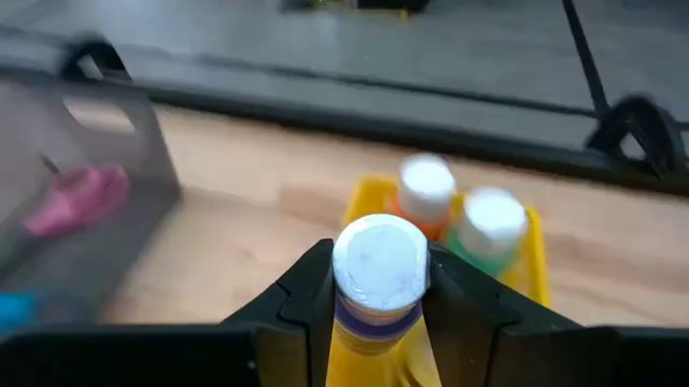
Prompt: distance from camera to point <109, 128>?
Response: 28.0 centimeters.

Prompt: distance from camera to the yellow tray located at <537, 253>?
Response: 20.8 centimeters.

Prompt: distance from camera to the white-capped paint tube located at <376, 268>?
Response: 8.8 centimeters.

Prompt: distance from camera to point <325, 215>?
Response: 28.4 centimeters.

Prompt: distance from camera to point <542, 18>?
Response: 245.3 centimeters.

